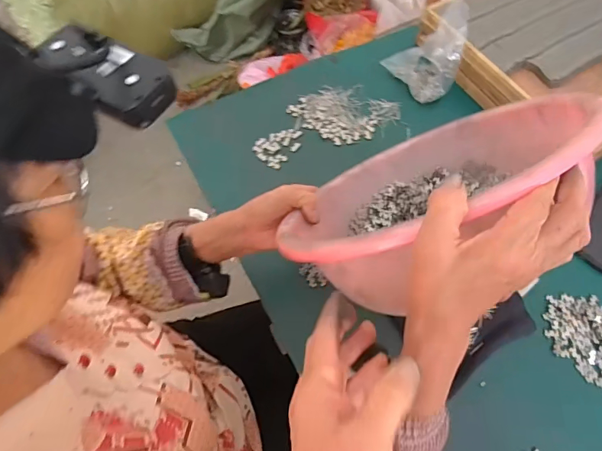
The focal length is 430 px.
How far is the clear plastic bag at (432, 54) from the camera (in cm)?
75.4
